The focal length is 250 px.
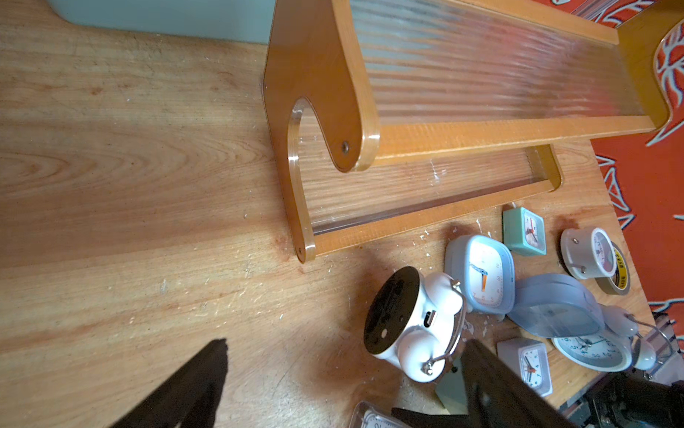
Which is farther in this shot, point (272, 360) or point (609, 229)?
point (609, 229)

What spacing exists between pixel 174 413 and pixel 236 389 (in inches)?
7.13

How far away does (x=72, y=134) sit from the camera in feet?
0.68

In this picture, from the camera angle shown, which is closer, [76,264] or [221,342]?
[221,342]

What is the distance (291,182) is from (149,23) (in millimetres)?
194

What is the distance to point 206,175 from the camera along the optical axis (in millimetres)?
242

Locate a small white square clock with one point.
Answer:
(527, 364)

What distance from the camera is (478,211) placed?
39.5 centimetres

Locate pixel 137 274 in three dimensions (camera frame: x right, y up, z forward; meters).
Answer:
(-0.170, -0.047, 0.206)

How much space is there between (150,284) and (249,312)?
8.4cm

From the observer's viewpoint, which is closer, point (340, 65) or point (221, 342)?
point (221, 342)

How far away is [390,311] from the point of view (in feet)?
0.78

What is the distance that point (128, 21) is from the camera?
0.733 feet

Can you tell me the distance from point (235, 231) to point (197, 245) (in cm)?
3.4

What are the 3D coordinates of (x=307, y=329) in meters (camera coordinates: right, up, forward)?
(-0.034, -0.109, 0.253)

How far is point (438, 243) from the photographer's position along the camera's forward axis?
347 mm

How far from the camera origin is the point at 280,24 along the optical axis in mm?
190

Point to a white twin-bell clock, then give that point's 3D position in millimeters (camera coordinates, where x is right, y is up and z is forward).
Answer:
[412, 325], at (58, -85, 206)

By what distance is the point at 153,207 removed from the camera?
0.22 m
